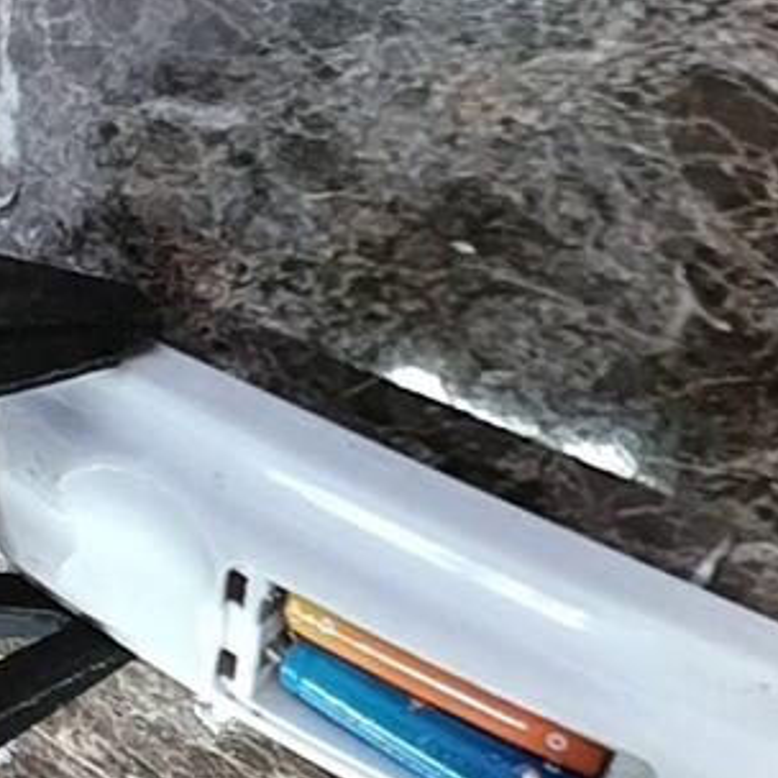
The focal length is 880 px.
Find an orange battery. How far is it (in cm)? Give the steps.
Position in the image: (310, 623)
Edges: (284, 610), (602, 769)
Size in the image = sqrt((602 - 284)^2 + (769 - 610)^2) = 356 px
True size ≈ 4.3 cm
Distance = focal length * true size / size in the image = 880 * 4.3 / 356 = 10.6 cm
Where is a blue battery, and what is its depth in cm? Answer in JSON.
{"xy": [469, 763], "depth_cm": 10.0}
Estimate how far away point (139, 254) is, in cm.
11.9
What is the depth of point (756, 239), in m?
0.088
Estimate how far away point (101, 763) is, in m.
0.172
